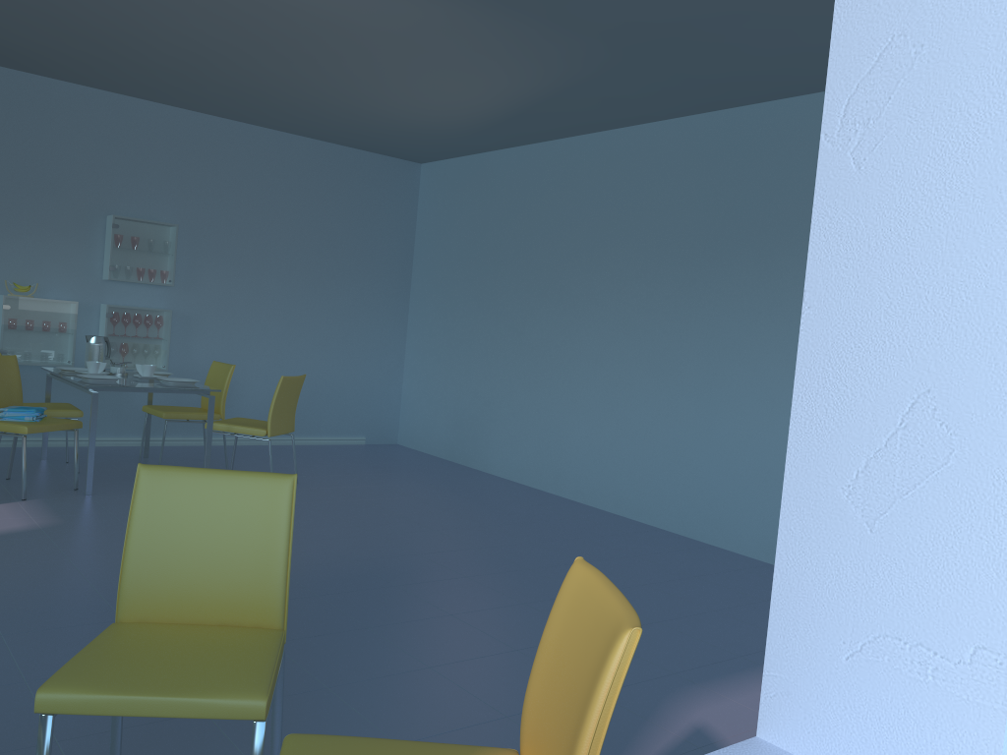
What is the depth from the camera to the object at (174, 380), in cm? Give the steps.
Edge pixels: (156, 379), (198, 381)
Physical span parallel to the image plane ≈ 25.8 cm
Apparent span = sqrt((198 - 156)^2 + (381 - 379)^2) = 42 px
Focal length ≈ 870 px
Distance = focal length * physical span / apparent span = 870 * 25.8 / 42 = 534.4 cm
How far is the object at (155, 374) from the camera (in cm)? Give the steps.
Edge pixels: (136, 372), (170, 374)
Physical span parallel to the image plane ≈ 22.0 cm
Apparent span = sqrt((170 - 136)^2 + (374 - 372)^2) = 34 px
Distance = focal length * physical span / apparent span = 870 * 22.0 / 34 = 562.9 cm
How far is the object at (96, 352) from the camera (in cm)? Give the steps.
Edge pixels: (98, 335), (98, 373)
Physical span parallel to the image plane ≈ 24.3 cm
Apparent span = 373 - 335 = 38 px
Distance = focal length * physical span / apparent span = 870 * 24.3 / 38 = 556.3 cm
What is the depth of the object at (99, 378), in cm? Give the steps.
Edge pixels: (76, 377), (119, 378)
Physical span parallel to the image plane ≈ 25.0 cm
Apparent span = sqrt((119 - 76)^2 + (378 - 377)^2) = 43 px
Distance = focal length * physical span / apparent span = 870 * 25.0 / 43 = 505.8 cm
